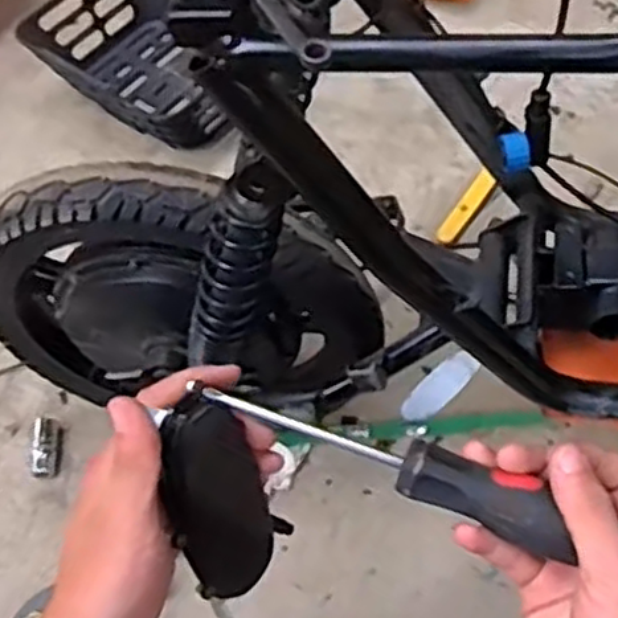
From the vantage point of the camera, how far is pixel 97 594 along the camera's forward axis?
1.258ft

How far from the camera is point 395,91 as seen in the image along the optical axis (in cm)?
129.9

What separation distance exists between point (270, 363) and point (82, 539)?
45.6 centimetres

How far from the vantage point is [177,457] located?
0.408 metres

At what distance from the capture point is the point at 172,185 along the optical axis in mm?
704

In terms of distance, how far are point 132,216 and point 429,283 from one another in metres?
0.266

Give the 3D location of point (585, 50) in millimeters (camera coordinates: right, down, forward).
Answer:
(138, -128, 421)

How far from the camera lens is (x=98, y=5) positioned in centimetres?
136.2

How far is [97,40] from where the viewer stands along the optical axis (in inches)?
54.22

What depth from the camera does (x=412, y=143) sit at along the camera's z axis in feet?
4.018

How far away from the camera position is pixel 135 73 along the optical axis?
1.372 meters

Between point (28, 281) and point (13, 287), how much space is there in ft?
0.128

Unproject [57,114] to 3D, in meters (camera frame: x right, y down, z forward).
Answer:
(-0.376, -0.295, 1.377)

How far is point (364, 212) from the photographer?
53.8cm

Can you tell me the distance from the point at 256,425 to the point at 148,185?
31.3 centimetres

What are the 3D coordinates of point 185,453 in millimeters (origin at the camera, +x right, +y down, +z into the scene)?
(-56, 68, 412)
